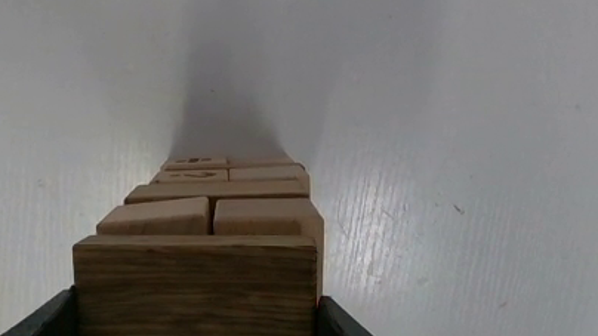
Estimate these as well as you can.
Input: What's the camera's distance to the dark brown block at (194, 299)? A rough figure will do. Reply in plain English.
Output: The camera is separated from the dark brown block at (194, 299) by 14 centimetres.
